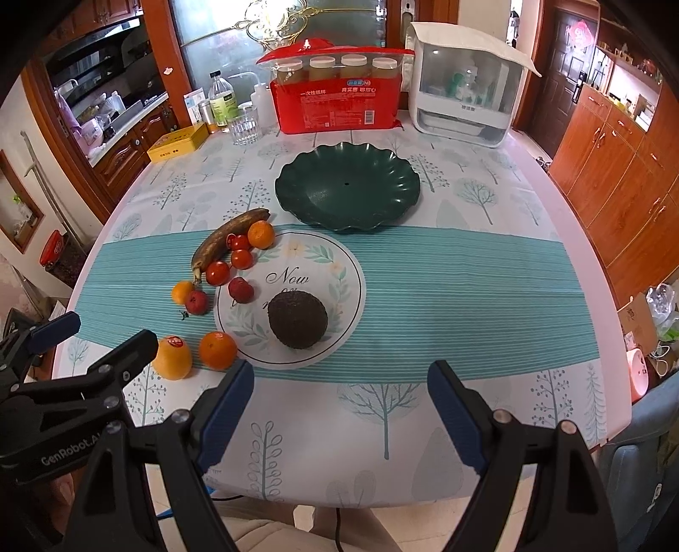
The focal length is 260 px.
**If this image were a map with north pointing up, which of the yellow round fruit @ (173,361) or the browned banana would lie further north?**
the browned banana

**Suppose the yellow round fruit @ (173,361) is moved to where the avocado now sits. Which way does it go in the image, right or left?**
right

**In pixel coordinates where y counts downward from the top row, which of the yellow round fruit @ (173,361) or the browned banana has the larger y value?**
the yellow round fruit

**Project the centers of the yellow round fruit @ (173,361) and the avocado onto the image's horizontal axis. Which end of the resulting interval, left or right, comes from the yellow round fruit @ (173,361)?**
left

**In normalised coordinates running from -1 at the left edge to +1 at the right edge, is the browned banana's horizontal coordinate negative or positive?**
negative

